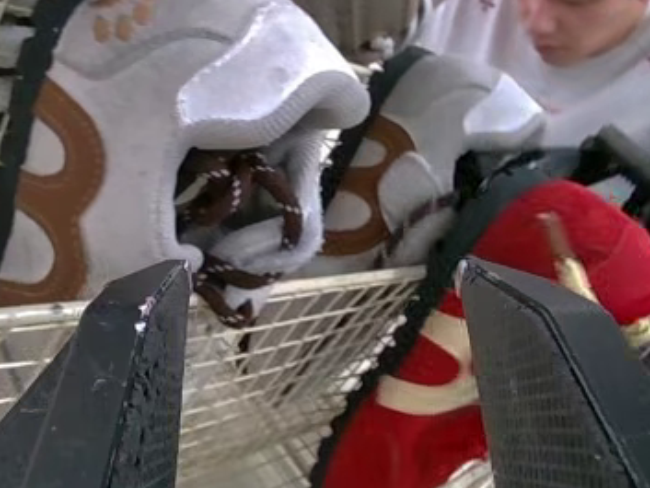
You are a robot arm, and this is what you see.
Straight-line distance, the surface at x=260, y=65 to the surface at x=157, y=92: 2.3 cm.
Going straight from the surface at x=58, y=431 to the surface at x=269, y=485 covers 31.5 cm.
Looking through the camera, the surface at x=262, y=302 is about 19.0 cm away.
Comparing the surface at x=277, y=218 and the surface at x=269, y=485, the more distant object is the surface at x=269, y=485.
